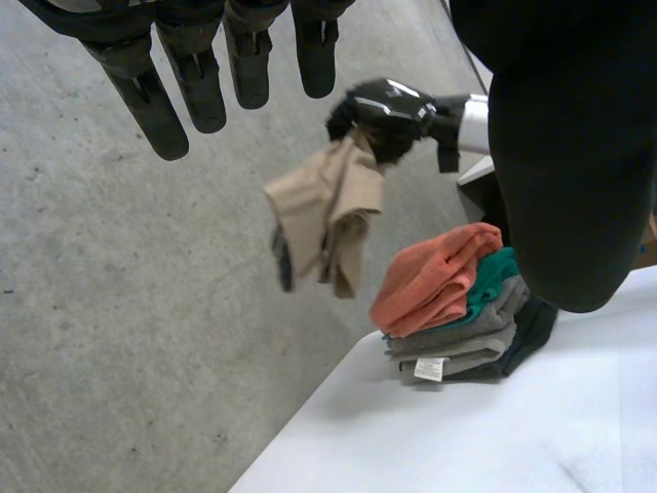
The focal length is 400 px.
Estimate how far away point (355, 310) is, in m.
1.01
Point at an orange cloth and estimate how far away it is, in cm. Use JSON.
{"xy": [429, 277], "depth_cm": 56.0}
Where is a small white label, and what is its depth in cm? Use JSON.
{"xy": [427, 367], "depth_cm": 59.3}
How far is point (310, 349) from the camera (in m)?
0.86
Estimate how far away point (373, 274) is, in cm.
110.5
